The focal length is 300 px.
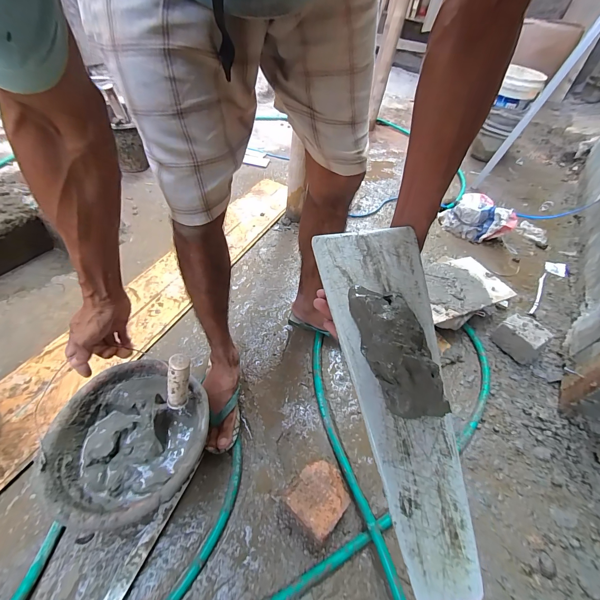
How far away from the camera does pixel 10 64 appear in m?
0.20

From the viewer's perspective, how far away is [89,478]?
1.581 feet

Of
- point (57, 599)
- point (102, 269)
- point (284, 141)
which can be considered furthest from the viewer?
point (284, 141)

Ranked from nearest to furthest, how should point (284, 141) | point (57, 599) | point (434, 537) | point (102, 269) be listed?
point (434, 537) → point (102, 269) → point (57, 599) → point (284, 141)

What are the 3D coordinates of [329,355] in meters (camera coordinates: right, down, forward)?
(0.081, 0.150, 0.812)

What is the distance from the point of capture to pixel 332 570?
0.52 m

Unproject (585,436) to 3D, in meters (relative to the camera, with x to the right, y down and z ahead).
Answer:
(0.642, 0.308, 0.673)

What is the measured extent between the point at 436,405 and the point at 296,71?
0.46 m

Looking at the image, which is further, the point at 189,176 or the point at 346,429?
the point at 346,429

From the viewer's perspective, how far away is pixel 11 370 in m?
0.70

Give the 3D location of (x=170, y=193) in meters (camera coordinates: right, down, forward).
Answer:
(-0.184, -0.151, 0.426)

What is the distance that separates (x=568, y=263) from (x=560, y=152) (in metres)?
1.28

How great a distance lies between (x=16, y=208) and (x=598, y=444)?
6.782 feet

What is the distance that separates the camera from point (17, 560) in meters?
0.49

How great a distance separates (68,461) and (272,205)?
1.05 meters

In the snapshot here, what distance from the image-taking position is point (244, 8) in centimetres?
35.1

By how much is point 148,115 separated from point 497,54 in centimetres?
38.7

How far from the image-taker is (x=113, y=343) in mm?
509

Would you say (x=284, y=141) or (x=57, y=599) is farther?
(x=284, y=141)

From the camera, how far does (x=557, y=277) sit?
1154mm

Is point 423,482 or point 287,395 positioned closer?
point 423,482

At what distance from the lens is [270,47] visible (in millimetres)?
437

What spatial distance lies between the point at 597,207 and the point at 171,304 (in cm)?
171.6
